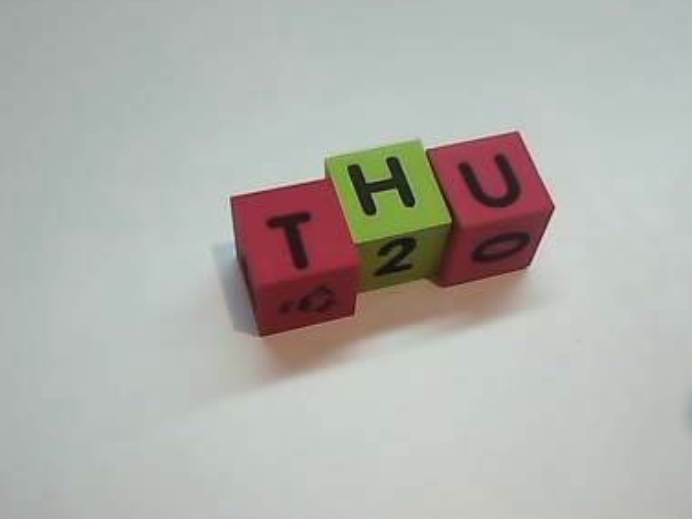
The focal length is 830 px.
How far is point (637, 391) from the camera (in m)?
0.426
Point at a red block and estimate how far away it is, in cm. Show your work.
Pixel: (489, 180)
Endpoints: (473, 140), (500, 273)
Size in the image = sqrt((500 - 473)^2 + (273 - 140)^2) = 136 px
Real size ≈ 6.9 cm
Depth = focal length * real size / size in the image = 830 * 6.9 / 136 = 42.1 cm
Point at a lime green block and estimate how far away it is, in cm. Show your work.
Pixel: (388, 189)
Endpoints: (375, 150), (413, 280)
Size in the image = sqrt((413 - 375)^2 + (280 - 150)^2) = 135 px
Real size ≈ 6.9 cm
Depth = focal length * real size / size in the image = 830 * 6.9 / 135 = 42.4 cm
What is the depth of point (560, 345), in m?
0.433
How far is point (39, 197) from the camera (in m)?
0.441
